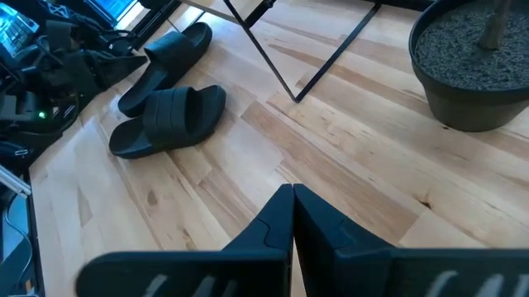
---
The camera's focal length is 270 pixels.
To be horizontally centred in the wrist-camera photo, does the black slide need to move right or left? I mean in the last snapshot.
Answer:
right
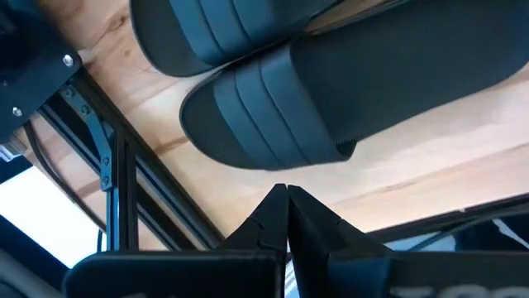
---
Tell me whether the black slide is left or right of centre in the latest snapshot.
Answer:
right
